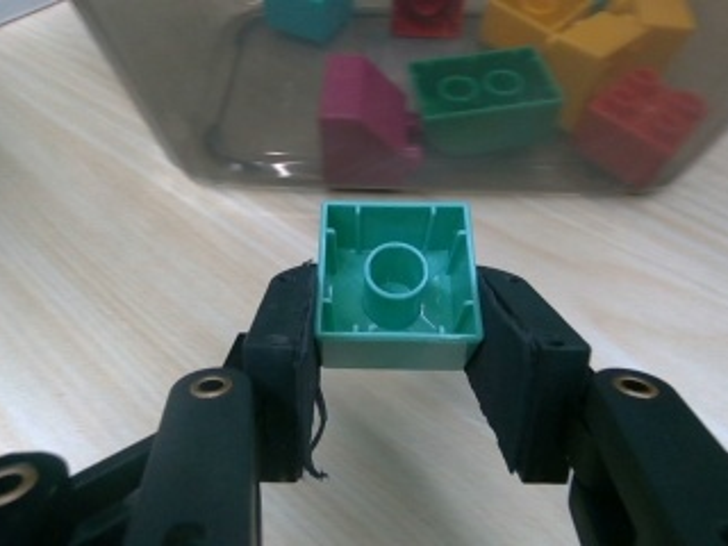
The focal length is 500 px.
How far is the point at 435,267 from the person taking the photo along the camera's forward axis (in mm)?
102

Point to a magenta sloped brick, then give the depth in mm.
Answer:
(365,121), 152 mm

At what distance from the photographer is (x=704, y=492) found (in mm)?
50

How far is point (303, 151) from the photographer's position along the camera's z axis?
165 mm

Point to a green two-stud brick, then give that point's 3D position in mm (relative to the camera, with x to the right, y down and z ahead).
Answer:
(485, 96), at (35, -51, 143)

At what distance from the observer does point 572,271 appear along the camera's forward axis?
0.167 meters

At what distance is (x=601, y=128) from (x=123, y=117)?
18.7cm

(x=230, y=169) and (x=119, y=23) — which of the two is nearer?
(x=119, y=23)

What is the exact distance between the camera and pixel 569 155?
0.539 feet

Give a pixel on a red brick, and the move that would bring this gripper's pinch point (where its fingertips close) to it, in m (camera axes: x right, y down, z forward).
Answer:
[640, 121], offset (0.078, -0.052, 0.038)

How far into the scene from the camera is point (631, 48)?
128 mm

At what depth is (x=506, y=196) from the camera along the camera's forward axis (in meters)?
0.184

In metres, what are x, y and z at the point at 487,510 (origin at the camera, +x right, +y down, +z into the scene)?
(0.032, 0.061, 0.128)

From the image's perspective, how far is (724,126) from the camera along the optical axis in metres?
0.153

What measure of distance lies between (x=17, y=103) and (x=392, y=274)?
214 millimetres

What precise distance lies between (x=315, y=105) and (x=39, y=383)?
4.63 inches

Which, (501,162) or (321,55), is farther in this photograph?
(501,162)

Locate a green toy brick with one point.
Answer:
(394, 283)

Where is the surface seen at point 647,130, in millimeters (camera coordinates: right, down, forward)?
(88, -44, 154)

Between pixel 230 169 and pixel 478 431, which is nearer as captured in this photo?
pixel 478 431

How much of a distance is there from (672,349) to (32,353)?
197mm
